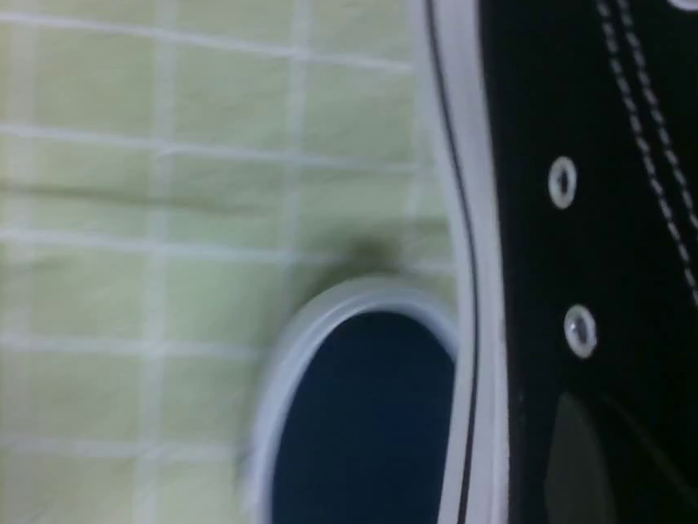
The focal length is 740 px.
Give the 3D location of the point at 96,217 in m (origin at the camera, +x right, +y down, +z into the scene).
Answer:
(-0.095, -0.017, 0.275)

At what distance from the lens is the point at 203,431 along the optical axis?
28.8 centimetres

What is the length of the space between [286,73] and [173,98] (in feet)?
0.146

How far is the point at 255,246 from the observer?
0.286m

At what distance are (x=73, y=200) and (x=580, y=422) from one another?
22.0 centimetres

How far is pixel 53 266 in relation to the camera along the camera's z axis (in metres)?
0.273

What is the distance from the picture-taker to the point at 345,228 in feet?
0.958

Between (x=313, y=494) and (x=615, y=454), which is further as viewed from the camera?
(x=313, y=494)

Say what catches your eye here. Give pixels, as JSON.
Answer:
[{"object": "sneaker", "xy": [630, 229]}]

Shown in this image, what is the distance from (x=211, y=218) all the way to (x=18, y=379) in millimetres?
94

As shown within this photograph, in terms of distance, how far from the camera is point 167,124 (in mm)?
277

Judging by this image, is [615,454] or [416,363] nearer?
[615,454]

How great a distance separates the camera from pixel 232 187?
0.283 metres

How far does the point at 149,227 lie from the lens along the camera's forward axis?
0.913 ft

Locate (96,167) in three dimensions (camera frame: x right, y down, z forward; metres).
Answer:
(-0.094, -0.035, 0.273)

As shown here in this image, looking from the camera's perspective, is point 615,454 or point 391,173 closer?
point 615,454

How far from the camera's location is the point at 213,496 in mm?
291

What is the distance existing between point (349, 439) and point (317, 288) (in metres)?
0.059
